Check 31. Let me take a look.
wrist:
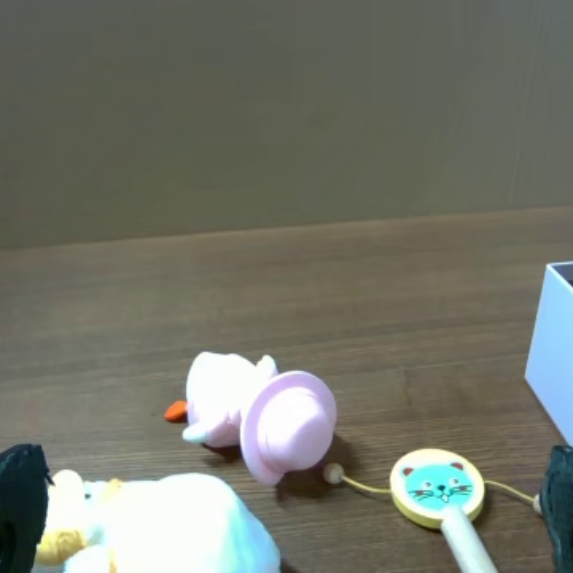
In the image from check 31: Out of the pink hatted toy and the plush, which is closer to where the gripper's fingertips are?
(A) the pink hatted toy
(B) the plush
(B)
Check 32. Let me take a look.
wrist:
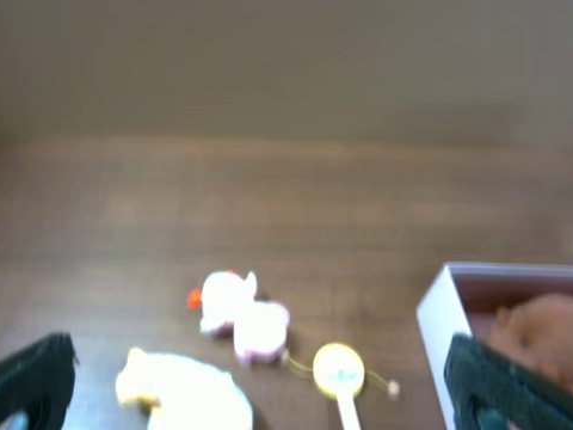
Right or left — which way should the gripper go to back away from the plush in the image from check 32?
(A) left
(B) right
(A)
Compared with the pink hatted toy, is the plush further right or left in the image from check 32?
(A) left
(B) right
(B)
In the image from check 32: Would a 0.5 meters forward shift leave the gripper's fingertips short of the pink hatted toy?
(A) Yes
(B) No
(B)
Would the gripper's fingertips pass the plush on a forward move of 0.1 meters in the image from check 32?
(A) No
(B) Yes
(A)
